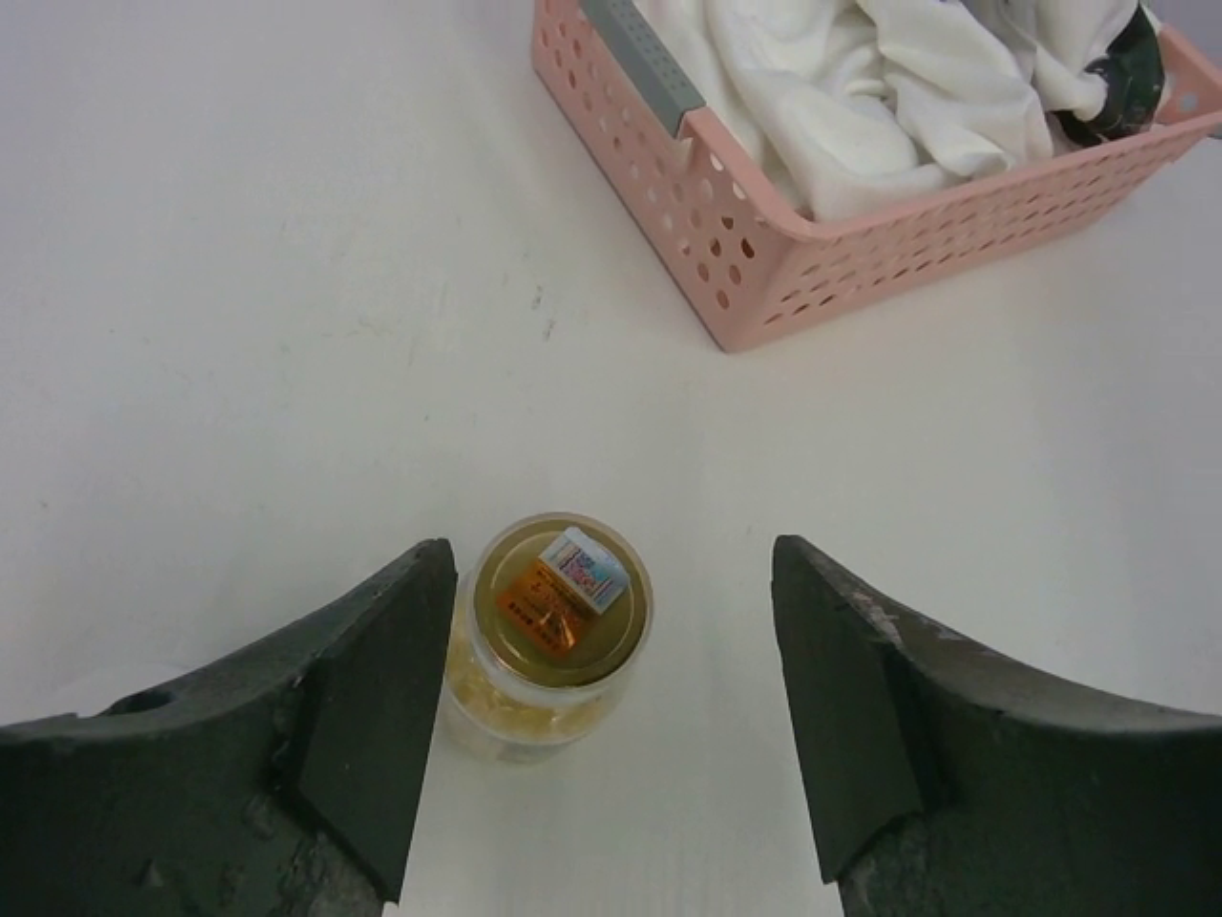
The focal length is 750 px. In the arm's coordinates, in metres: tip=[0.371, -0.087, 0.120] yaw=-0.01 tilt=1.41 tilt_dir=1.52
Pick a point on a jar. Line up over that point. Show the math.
Jar: pixel (520, 698)
Going straight down, the gripper lands at: (602, 567)
Offset right in the picture ≈ -0.014 m
Offset up in the picture ≈ -0.024 m
Picture right, in the arm's axes = (cos(yaw), sin(yaw)) = (cos(-0.01), sin(-0.01)) = (1.000, -0.010)
Picture up, in the arm's axes = (-sin(yaw), cos(yaw)) = (0.010, 1.000)
Move = offset right · picture right + offset up · picture up = -0.014 · (1.000, -0.010) + (-0.024) · (0.010, 1.000) = (-0.014, -0.024) m
Target = tip + move = (0.371, -0.087) + (-0.014, -0.024) = (0.357, -0.111) m
Distance to move = √((-0.014)² + (-0.024)²) = 0.028 m
Lined up before moving (within 0.02 m)? 0.028 ≥ 0.02, so no
